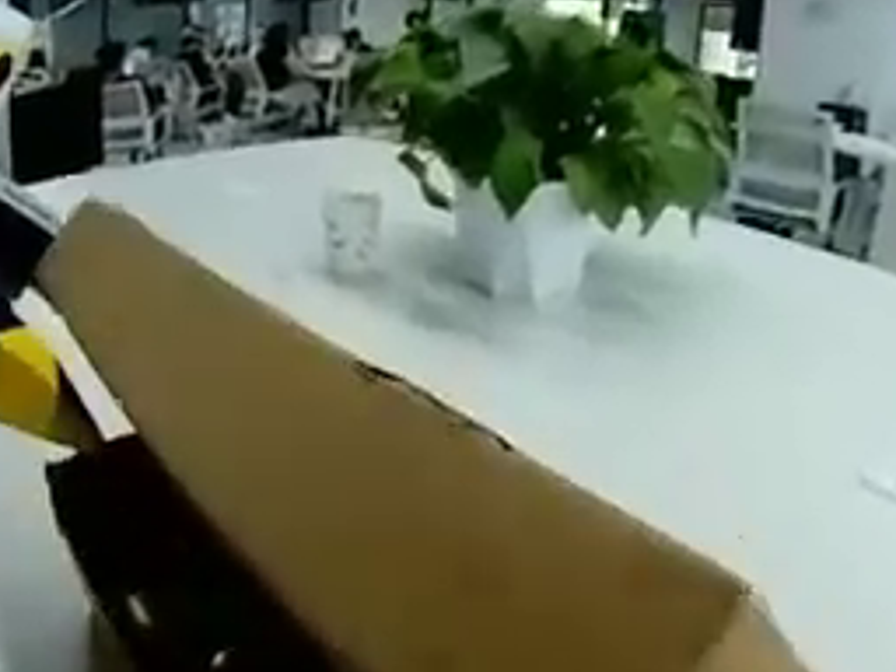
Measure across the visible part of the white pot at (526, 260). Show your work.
True span ≈ 14.7 cm
Edges: (456, 243), (596, 243)
Span in pixels = 596 − 456 = 140 px
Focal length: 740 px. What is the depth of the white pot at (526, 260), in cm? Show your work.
Distance from the camera = focal length × true span / span in pixels = 740 × 14.7 / 140 = 77.7 cm
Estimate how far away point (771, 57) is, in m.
5.240
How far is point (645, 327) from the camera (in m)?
0.724
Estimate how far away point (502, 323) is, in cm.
70.1
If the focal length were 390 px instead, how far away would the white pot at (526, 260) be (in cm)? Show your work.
Distance from the camera = focal length × true span / span in pixels = 390 × 14.7 / 140 = 41.0 cm
